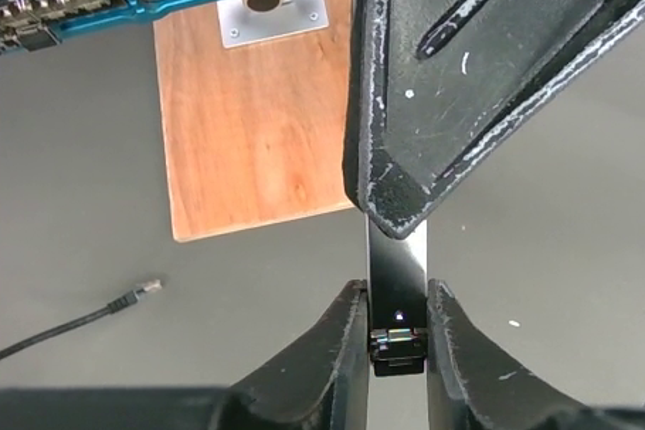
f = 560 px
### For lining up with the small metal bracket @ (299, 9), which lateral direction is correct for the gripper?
left

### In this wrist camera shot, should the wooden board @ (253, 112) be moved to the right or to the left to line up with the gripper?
right

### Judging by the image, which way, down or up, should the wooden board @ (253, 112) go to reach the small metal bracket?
up

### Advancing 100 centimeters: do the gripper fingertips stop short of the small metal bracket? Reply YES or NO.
NO

